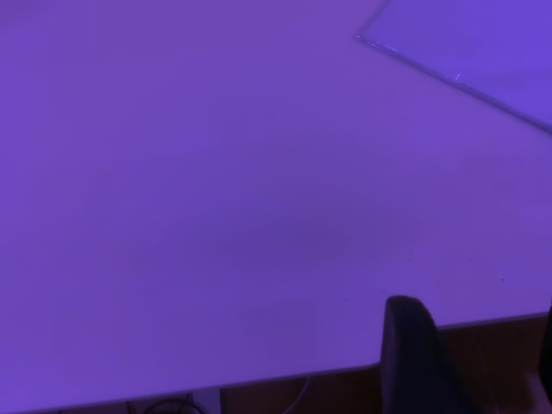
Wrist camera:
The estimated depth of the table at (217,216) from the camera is 52 cm.
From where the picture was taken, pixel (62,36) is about 63 cm away.
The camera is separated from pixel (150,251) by 51 cm.
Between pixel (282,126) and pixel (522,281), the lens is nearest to pixel (522,281).
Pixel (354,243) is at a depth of 50 cm.
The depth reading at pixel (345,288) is 48 cm.
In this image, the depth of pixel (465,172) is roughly 52 cm.
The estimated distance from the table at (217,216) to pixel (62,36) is 31 cm.
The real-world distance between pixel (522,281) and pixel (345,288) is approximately 15 cm.
